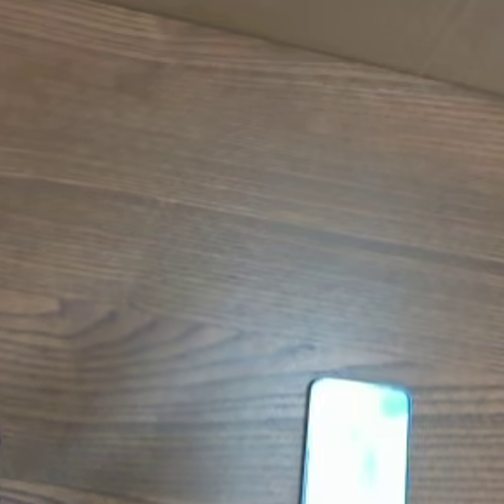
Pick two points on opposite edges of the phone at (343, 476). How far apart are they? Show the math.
True size ~ 7.4 cm
Endpoints: (302, 474), (406, 481)
Apparent size = sqrt((406 - 302)**2 + (481 - 474)**2) = 104 px
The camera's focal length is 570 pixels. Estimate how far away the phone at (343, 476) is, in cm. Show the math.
Depth = focal length * true size / apparent size = 570 * 7.4 / 104 = 40.6 cm
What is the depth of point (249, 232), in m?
0.438
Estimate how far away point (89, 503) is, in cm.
36.7
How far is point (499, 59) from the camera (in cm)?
47.0
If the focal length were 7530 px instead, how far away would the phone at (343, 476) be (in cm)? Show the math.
Depth = focal length * true size / apparent size = 7530 * 7.4 / 104 = 535.8 cm
